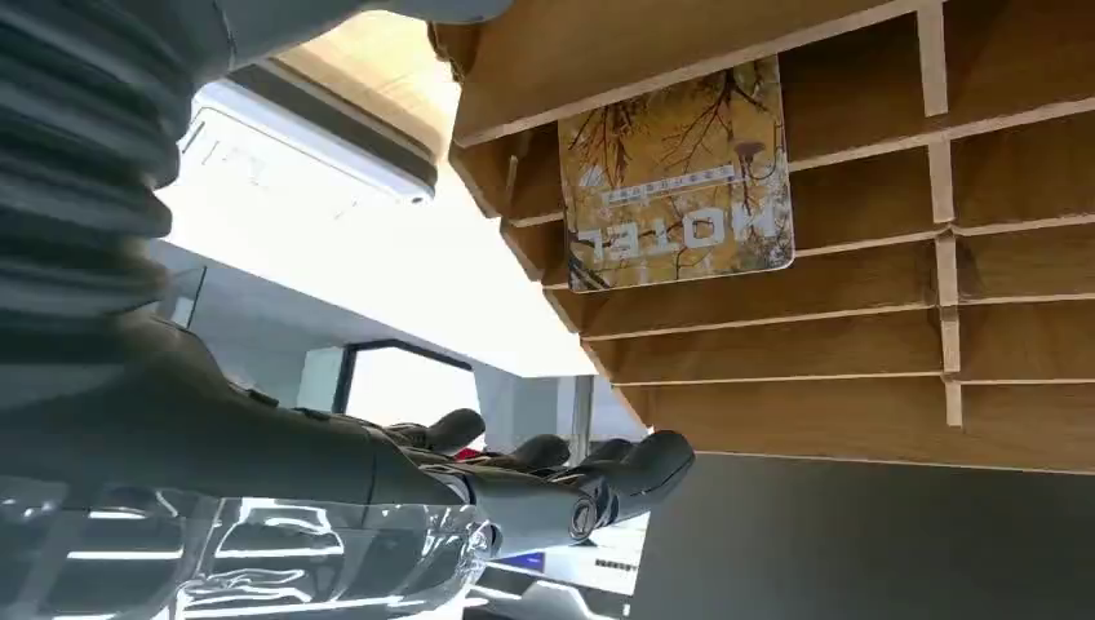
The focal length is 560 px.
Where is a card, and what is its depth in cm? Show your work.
Location: (675, 181)
Edge pixels: (562, 188), (786, 161)
Size in pixels = √((786 - 562)² + (188 - 161)²) = 226 px
Actual size ≈ 5.2 cm
Depth = focal length × actual size / size in pixels = 560 × 5.2 / 226 = 12.9 cm
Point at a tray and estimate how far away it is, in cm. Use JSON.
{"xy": [827, 336], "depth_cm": 16.3}
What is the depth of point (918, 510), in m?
0.228
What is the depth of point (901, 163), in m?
0.125
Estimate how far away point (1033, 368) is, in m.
0.136
